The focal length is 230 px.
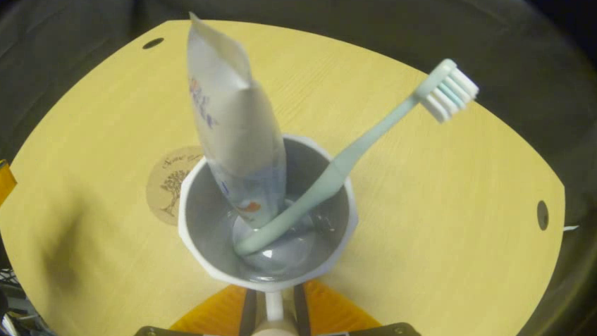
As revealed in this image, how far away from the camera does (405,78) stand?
28.9cm

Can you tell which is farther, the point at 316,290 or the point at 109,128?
the point at 109,128

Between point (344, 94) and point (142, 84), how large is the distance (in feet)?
0.94

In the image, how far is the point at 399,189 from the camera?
19.7cm

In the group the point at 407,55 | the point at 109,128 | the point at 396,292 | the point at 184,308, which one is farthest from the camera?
the point at 407,55

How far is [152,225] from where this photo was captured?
0.17 metres

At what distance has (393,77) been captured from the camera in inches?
11.30

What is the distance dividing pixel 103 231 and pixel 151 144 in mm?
118

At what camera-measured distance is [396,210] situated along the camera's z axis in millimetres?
188

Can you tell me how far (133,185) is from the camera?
181mm

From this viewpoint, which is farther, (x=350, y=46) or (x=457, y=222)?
(x=350, y=46)

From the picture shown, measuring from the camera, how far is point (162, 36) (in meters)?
0.35

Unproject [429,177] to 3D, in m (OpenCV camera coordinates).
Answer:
(0.136, 0.008, 0.206)

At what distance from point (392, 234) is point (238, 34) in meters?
0.41

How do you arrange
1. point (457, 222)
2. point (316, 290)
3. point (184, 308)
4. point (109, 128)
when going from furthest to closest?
point (109, 128) → point (457, 222) → point (184, 308) → point (316, 290)

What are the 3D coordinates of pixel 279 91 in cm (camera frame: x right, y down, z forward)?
(-2.0, -10.2, 25.4)

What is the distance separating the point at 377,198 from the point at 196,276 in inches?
6.77

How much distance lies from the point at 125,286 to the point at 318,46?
1.407 ft

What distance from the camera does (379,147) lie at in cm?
22.1

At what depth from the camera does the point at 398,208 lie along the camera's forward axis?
18.9 centimetres

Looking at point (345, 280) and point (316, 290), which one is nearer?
point (316, 290)

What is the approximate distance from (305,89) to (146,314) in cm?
31.7

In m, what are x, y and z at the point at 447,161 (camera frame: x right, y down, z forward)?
(0.170, -0.011, 0.218)
